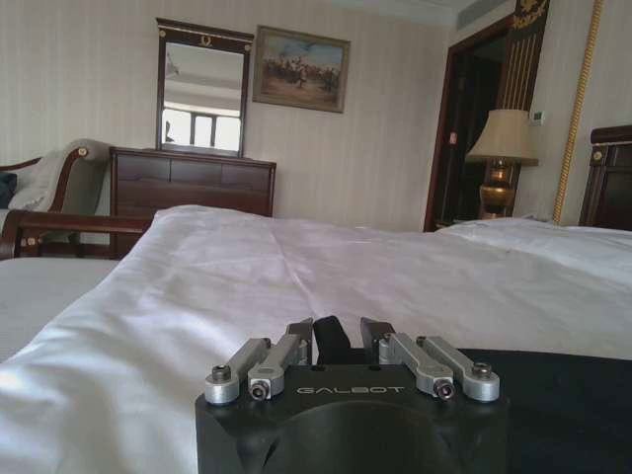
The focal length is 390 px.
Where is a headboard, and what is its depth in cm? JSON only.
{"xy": [606, 207], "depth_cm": 198.7}
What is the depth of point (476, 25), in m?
3.207
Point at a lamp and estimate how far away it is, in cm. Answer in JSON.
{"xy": [504, 147], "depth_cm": 234.4}
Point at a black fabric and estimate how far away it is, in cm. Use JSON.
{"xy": [7, 178], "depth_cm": 259.0}
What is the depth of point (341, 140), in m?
3.539
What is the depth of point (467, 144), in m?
3.619
